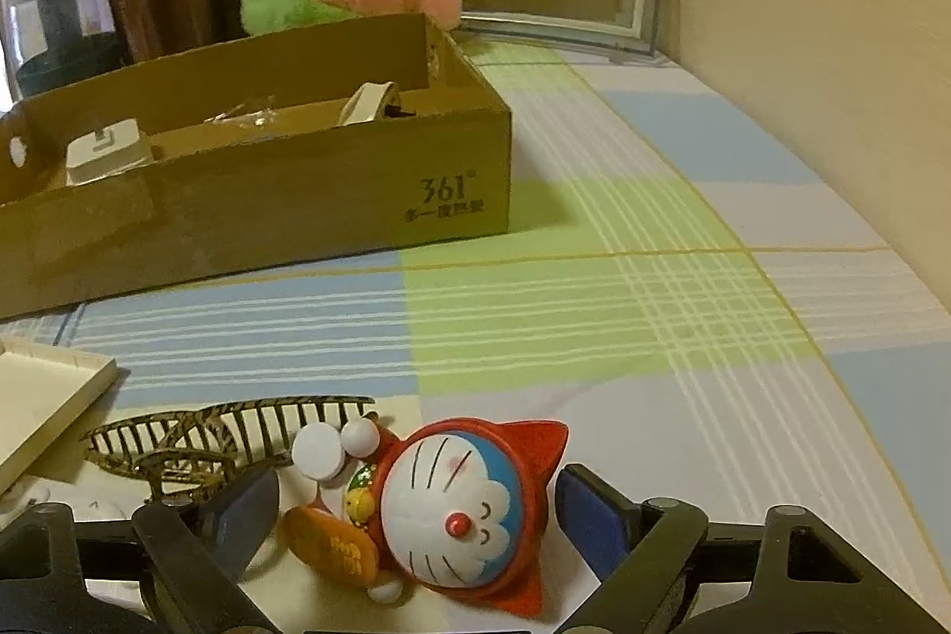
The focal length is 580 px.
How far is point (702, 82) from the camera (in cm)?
43.7
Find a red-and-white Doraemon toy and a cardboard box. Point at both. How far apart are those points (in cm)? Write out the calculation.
Red-and-white Doraemon toy: pixel (446, 510), depth ≈ 12.7 cm
Cardboard box: pixel (1, 240), depth ≈ 22.5 cm
Difference across the image ≈ 22.3 cm
Depth difference = 22.5 - 12.7 = 9.8 cm
Distance = sqrt(difference across the image^2 + depth difference^2) = sqrt(22.3^2 + 9.8^2) = 24.4 cm
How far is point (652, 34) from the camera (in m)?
0.449
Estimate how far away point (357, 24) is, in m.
0.382
